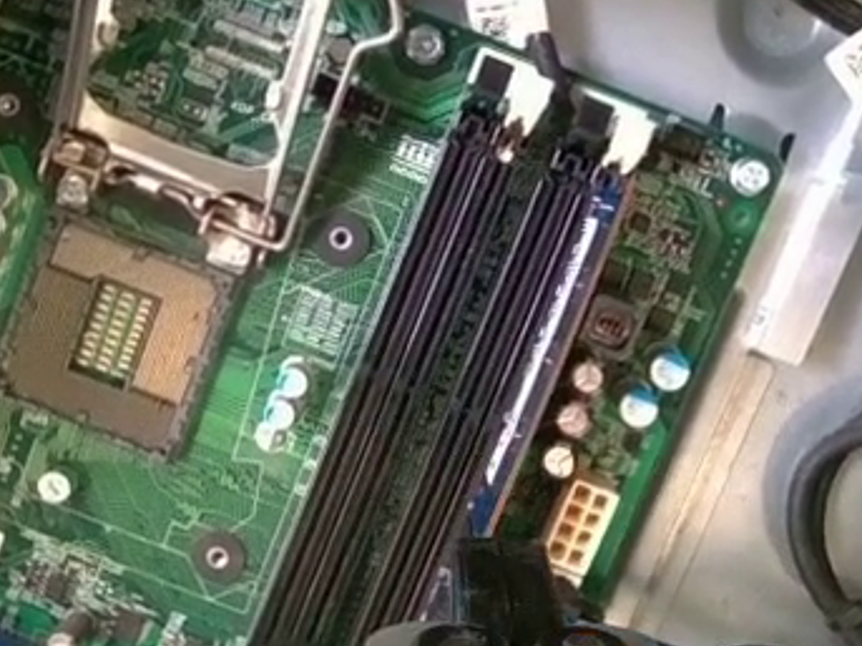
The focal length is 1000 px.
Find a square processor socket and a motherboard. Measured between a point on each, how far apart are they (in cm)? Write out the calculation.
Square processor socket: at (114, 340), depth ≈ 21.1 cm
Motherboard: at (18, 423), depth ≈ 21.4 cm
Offset across the image ≈ 2.8 cm
Depth offset = 21.4 - 21.1 = 0.3 cm
Total distance = √(offset across the image² + depth offset²) = √(2.8² + 0.3²) = 2.8 cm
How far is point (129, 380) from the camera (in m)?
0.211
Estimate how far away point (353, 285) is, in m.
0.210
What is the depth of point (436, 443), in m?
0.206
